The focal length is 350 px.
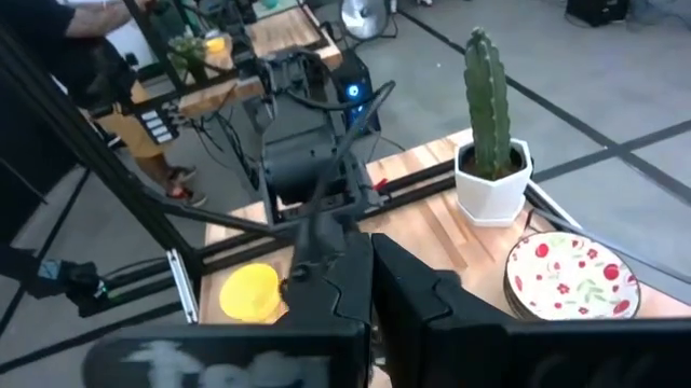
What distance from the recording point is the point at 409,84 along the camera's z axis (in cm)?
297.8

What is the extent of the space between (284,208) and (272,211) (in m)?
0.020

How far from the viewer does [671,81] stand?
7.274 feet

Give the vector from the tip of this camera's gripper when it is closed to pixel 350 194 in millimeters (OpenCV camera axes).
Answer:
(-5, -18, 174)

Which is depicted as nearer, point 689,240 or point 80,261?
point 689,240

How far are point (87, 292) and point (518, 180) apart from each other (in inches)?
35.70

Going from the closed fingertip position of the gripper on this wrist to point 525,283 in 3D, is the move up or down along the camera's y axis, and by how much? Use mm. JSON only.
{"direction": "down", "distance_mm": 87}

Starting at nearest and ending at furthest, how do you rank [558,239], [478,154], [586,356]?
[586,356], [558,239], [478,154]

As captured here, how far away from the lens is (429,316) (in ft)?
0.201

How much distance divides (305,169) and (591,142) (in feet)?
7.461

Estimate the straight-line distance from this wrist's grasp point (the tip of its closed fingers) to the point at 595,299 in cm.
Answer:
39.4

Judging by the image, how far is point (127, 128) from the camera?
168.3 cm

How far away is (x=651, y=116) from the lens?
2.039 meters

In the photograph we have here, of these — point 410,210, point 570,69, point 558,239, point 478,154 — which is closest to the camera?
point 558,239

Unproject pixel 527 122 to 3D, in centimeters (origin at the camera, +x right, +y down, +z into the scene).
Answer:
(119.7, -46.8, 227.8)

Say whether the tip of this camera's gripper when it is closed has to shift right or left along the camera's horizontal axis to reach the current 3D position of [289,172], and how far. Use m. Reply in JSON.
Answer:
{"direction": "left", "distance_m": 0.054}

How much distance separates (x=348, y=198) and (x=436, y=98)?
264.1 centimetres

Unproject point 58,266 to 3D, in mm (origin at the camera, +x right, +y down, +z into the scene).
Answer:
(-573, 147, 699)

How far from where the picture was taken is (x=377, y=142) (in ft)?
8.092

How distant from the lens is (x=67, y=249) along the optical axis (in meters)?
2.426

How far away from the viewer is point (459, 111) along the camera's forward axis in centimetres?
252.5

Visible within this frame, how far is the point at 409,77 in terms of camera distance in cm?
307.8

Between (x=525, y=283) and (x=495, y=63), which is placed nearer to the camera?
(x=525, y=283)

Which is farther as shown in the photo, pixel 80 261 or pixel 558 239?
pixel 80 261

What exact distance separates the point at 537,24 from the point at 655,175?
2170 millimetres

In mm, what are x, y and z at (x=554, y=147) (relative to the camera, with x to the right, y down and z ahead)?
(1239, -276, 2052)

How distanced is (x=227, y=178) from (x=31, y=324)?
141.0cm
